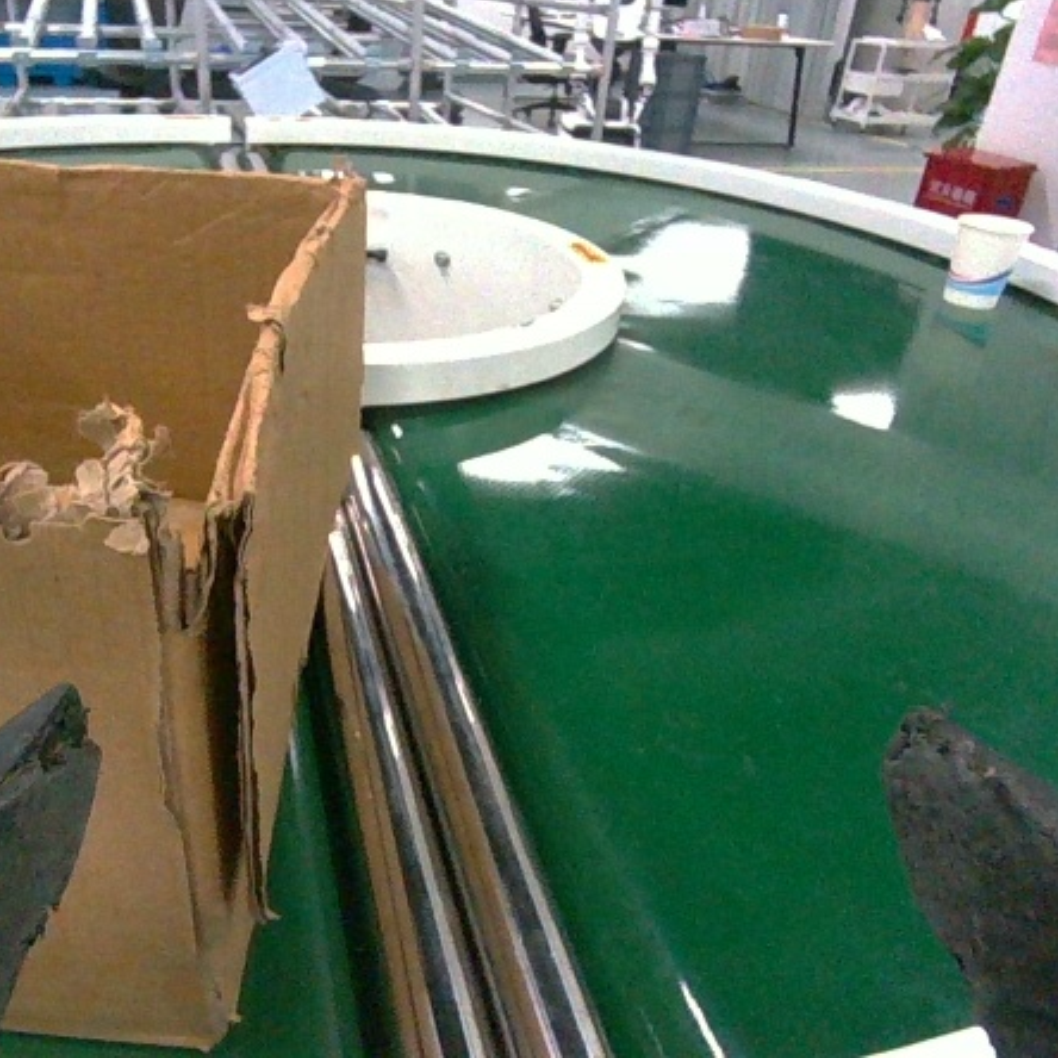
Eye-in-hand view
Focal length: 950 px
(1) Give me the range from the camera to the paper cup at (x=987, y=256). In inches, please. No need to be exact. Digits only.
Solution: 39
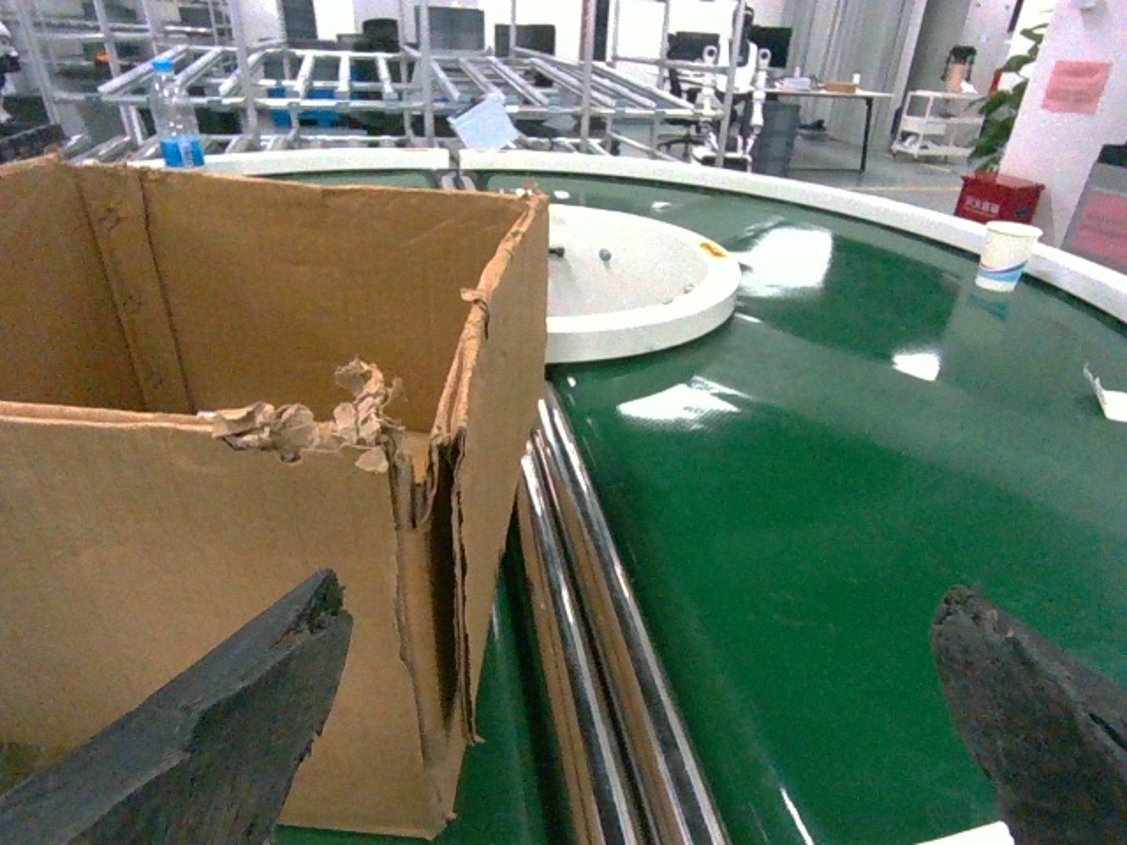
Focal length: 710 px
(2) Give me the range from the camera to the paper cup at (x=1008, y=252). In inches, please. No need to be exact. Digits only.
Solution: 39
